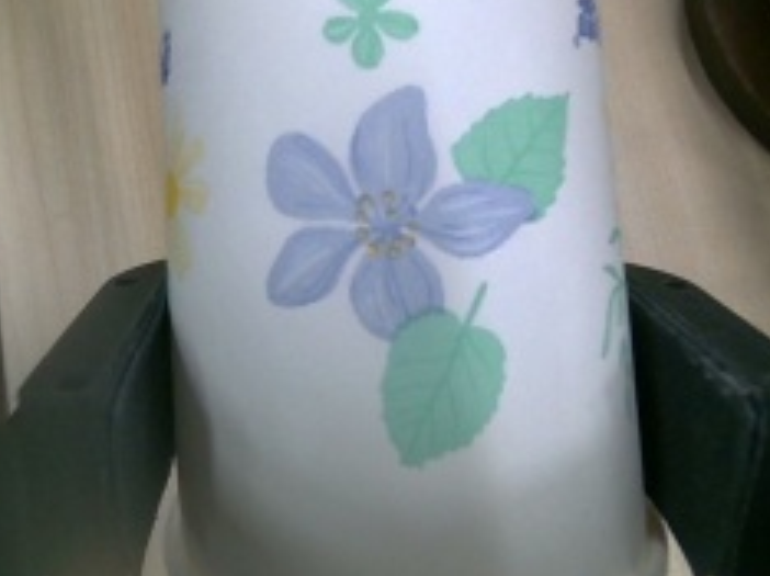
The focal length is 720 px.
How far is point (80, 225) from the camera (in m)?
0.177
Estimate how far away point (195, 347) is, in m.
0.068
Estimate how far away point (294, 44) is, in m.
0.061
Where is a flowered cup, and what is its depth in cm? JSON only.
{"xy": [412, 521], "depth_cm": 5.9}
